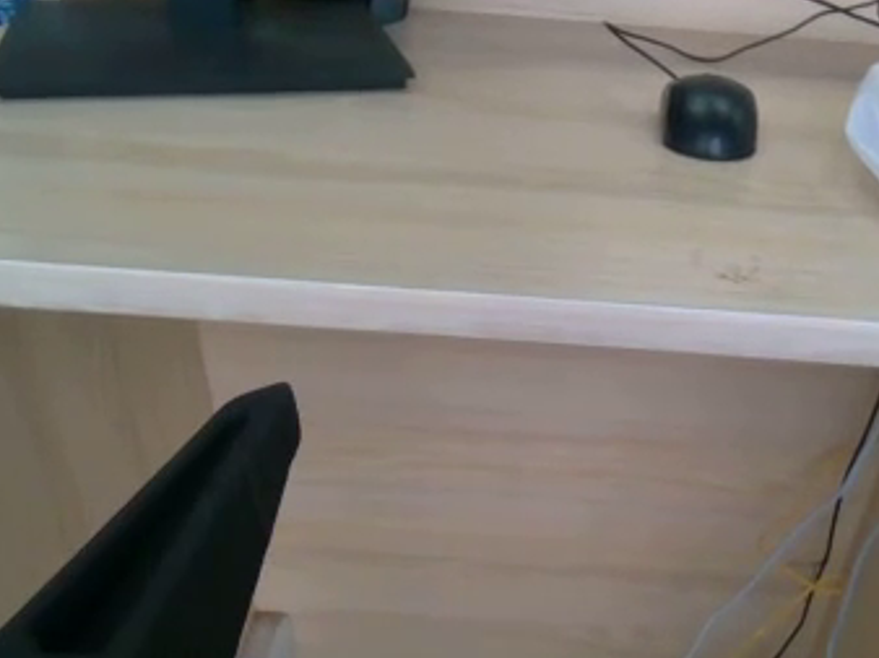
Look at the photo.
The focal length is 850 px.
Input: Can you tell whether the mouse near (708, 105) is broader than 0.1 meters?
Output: no
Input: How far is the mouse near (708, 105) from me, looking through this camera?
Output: 442 millimeters
